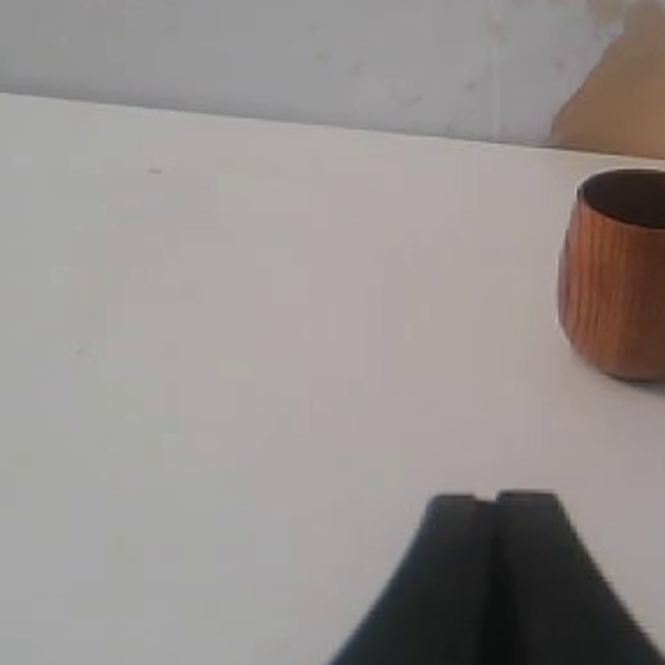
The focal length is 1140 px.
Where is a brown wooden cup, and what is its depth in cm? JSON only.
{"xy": [649, 239], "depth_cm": 46.0}
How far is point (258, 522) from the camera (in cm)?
39.2
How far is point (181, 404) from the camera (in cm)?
44.9
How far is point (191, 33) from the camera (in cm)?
69.0
